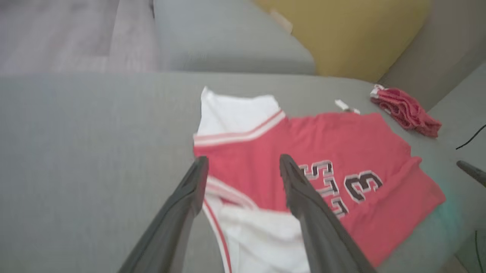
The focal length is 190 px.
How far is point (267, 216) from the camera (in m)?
0.194
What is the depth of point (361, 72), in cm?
75.0
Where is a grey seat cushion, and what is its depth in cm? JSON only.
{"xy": [221, 37], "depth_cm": 59.9}
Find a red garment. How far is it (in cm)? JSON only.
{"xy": [395, 101], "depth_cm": 44.4}
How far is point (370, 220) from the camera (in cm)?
24.4
